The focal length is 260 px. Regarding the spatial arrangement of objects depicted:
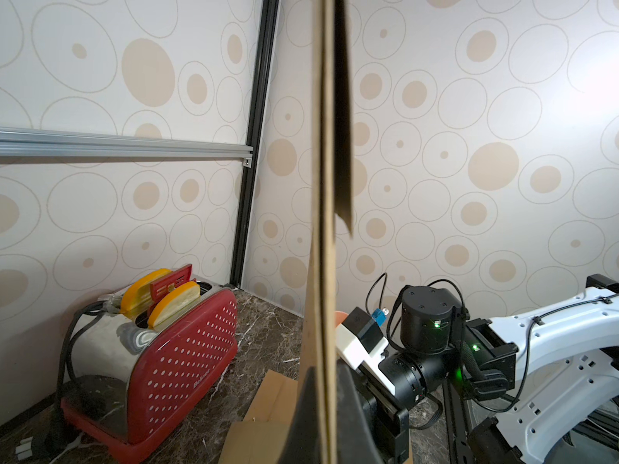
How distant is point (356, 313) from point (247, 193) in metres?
0.68

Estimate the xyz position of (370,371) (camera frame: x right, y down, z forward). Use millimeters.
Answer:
(64, 136, 267)

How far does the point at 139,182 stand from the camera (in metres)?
0.56

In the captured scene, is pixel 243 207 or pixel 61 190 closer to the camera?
pixel 61 190

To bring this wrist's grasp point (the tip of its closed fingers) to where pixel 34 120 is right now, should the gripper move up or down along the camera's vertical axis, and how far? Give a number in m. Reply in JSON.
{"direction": "up", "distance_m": 0.199}

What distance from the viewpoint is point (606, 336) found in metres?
0.33

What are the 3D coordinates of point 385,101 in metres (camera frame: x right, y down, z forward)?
(0.199, -0.318, 0.667)

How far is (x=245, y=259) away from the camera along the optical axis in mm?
957

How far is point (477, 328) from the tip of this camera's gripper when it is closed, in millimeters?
347

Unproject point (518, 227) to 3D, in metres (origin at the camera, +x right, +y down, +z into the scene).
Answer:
(0.513, -0.011, 0.603)

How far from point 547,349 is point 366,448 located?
1.370 feet

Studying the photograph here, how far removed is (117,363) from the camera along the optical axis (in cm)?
39.4

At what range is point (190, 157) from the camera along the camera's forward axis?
655mm

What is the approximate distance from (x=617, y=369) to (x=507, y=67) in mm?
569

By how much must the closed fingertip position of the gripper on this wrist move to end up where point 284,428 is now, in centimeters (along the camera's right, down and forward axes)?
(-5.3, 30.6, 41.3)

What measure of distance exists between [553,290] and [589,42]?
0.51m

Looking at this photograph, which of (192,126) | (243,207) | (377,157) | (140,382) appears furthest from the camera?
(243,207)

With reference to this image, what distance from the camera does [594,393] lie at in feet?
1.20

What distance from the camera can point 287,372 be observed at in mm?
631

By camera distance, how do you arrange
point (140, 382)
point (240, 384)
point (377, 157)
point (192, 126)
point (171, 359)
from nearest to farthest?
point (140, 382) → point (171, 359) → point (240, 384) → point (192, 126) → point (377, 157)

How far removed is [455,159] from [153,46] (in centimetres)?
68.5

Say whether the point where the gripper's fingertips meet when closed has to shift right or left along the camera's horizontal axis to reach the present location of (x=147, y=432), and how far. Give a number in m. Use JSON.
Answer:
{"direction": "left", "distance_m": 0.257}

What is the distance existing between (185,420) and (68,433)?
0.542 ft

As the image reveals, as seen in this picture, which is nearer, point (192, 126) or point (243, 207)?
point (192, 126)

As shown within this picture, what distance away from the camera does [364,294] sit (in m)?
0.80

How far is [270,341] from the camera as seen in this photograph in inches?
28.08

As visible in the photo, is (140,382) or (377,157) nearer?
(140,382)
